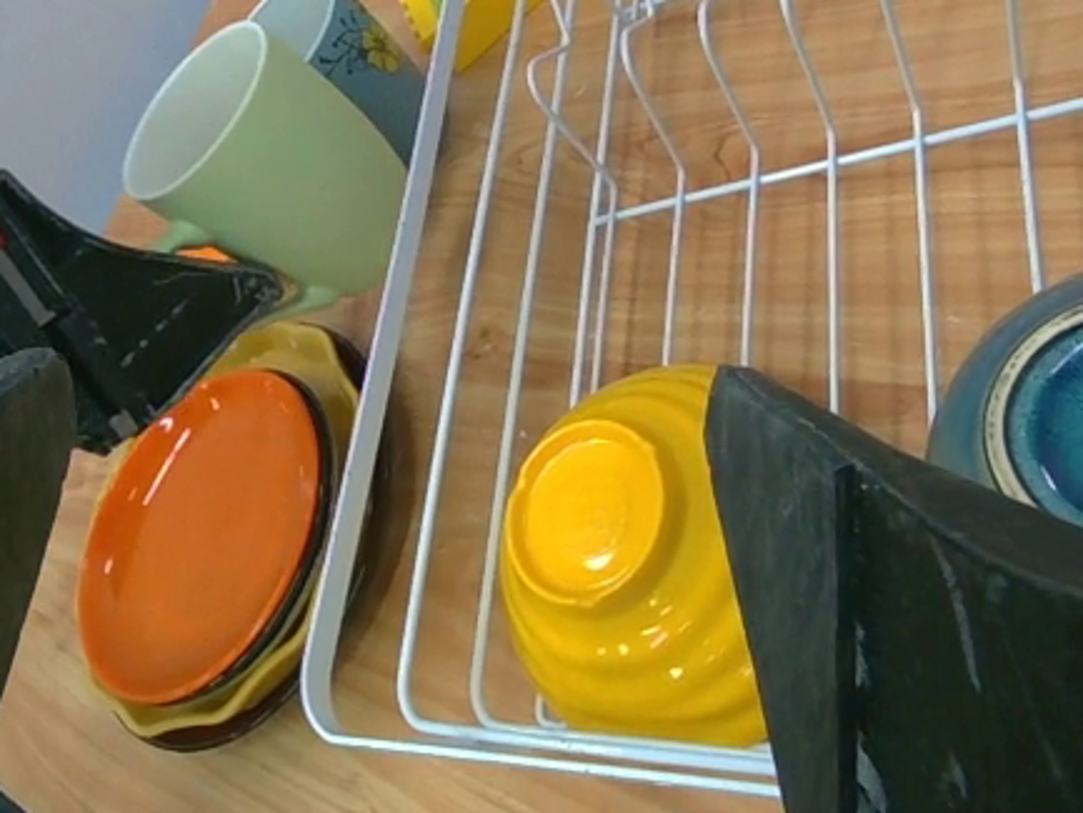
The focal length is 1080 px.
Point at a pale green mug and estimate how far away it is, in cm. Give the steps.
Position in the image: (271, 173)
Opposite edges: (224, 249), (337, 90)
Size in the image = sqrt((337 - 224)^2 + (249 - 90)^2) = 195 px
Actual size ≈ 7.5 cm
Depth = focal length * actual size / size in the image = 1080 * 7.5 / 195 = 41.5 cm
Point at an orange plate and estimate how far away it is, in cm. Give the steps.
Position in the image: (213, 491)
Opposite edges: (144, 700), (254, 370)
Size in the image = sqrt((254 - 144)^2 + (700 - 370)^2) = 348 px
Actual size ≈ 14.8 cm
Depth = focal length * actual size / size in the image = 1080 * 14.8 / 348 = 45.9 cm
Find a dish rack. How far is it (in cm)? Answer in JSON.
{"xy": [1081, 23], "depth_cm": 36.7}
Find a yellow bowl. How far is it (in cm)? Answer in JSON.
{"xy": [619, 574], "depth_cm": 29.8}
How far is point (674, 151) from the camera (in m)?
0.440
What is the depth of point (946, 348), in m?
0.346
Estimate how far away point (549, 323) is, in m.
0.466
